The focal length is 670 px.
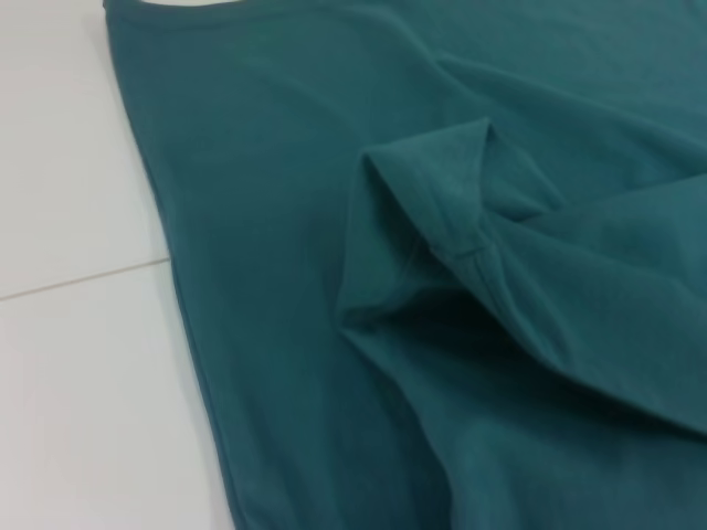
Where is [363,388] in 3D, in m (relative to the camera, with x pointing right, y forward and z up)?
(0.007, 0.248, -0.044)

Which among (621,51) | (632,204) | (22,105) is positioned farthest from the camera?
(621,51)

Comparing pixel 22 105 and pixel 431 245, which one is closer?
pixel 431 245

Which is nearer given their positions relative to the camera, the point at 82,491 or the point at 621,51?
the point at 82,491

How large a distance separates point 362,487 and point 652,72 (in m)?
0.31

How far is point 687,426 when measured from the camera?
0.774 feet

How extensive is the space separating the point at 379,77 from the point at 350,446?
22.6 cm

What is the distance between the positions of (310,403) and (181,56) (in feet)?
0.79

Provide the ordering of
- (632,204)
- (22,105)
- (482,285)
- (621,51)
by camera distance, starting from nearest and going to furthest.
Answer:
(482,285) < (632,204) < (22,105) < (621,51)

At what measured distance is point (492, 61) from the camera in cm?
39.8

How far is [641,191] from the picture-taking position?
1.038 ft

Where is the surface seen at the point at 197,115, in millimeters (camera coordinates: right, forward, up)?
(-78, 353, 81)

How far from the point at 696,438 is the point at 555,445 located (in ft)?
0.16

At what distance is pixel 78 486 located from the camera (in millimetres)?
221

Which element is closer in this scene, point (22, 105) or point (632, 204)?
point (632, 204)

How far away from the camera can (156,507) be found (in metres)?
0.22

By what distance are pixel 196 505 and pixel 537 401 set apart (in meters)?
0.12

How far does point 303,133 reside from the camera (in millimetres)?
346

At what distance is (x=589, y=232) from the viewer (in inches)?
11.72

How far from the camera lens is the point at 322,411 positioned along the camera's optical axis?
24.1 cm

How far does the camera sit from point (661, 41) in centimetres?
42.1

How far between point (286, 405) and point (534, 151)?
189mm

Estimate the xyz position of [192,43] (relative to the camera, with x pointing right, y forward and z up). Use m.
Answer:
(-0.090, 0.399, 0.133)
